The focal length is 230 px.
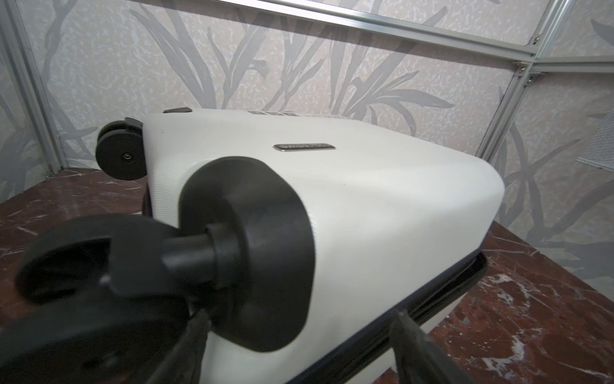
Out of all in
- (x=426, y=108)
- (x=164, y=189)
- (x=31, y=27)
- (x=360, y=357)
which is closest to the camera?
(x=164, y=189)

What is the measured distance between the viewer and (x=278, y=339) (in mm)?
105

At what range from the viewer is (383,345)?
0.168 metres

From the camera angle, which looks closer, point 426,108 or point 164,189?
point 164,189

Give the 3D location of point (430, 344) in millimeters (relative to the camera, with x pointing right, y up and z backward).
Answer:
(39, -46, -75)

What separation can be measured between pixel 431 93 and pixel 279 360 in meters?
0.739

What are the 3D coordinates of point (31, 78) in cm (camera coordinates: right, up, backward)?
(-59.9, 23.2, -46.4)

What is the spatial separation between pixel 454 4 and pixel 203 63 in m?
0.620

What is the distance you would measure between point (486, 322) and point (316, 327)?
36.5 centimetres

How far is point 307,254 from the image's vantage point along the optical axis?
99 mm

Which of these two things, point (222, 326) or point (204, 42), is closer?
point (222, 326)

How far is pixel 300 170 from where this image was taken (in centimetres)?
13.1

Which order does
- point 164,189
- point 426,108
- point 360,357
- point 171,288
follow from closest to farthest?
point 171,288, point 164,189, point 360,357, point 426,108

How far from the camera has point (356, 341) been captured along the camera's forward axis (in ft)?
0.473

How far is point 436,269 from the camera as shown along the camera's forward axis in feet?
0.665

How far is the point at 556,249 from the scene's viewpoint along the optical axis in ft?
1.908

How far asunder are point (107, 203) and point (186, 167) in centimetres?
46.6

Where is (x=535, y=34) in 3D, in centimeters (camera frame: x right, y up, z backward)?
(58.8, 38.0, -62.7)

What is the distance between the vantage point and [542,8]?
2.001 feet

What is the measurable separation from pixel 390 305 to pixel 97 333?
0.533 feet

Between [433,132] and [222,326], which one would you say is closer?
[222,326]

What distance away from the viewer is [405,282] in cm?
17.1

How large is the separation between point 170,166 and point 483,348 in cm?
41.6
